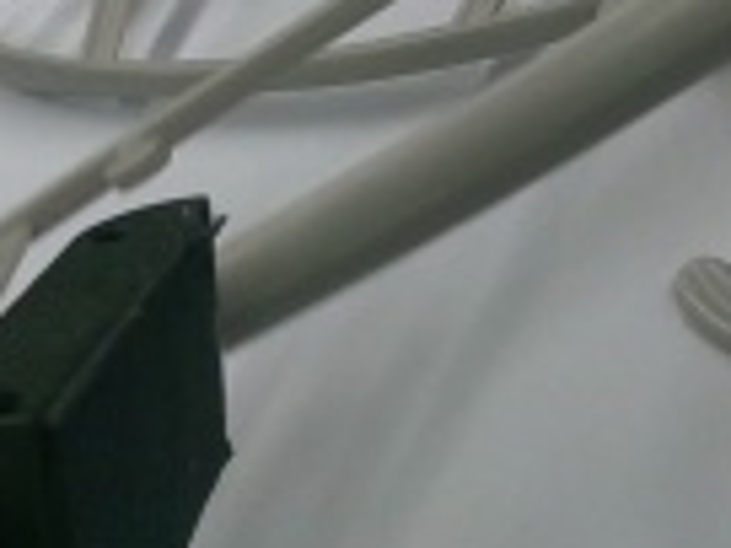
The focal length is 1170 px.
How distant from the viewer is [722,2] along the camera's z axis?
4.75 inches

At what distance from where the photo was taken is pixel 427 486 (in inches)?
8.33

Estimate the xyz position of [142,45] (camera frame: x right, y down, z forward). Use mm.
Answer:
(-61, -63, 326)

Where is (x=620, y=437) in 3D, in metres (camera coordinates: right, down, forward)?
(0.045, 0.028, 0.201)

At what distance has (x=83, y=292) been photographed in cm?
8.9

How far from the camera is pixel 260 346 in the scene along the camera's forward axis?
246mm

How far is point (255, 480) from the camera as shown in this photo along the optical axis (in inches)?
8.96

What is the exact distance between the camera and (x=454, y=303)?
0.762ft

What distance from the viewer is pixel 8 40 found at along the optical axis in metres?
0.354

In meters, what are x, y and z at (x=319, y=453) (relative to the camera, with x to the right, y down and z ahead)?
(-0.008, 0.034, 0.225)

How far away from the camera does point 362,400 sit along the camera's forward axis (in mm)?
228

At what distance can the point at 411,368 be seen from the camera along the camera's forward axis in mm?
228
